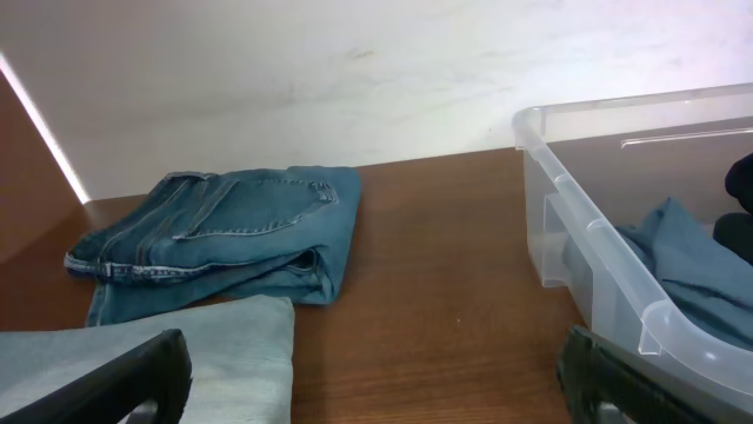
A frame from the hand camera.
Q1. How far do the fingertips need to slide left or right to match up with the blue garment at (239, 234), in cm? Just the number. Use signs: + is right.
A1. -13.6

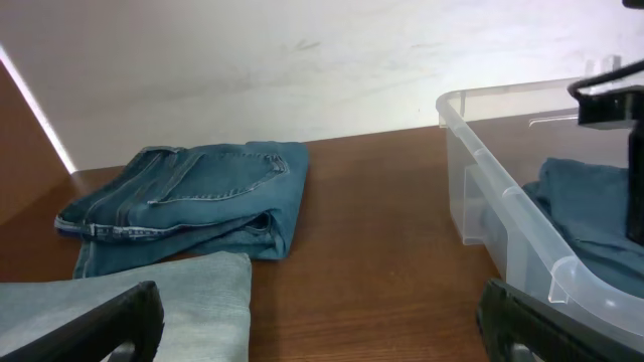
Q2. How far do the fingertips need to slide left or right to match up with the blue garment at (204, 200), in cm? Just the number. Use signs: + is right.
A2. -13.5

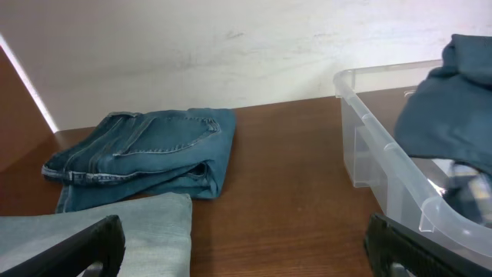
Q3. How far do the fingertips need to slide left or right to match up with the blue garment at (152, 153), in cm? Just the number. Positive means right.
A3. -14.1

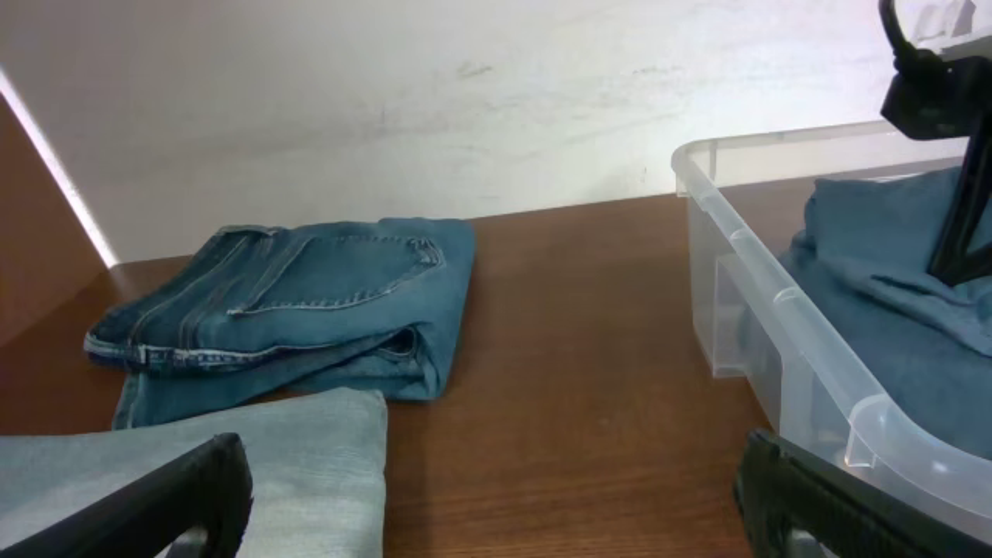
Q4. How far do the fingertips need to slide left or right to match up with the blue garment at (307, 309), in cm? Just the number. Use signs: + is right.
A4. -14.1

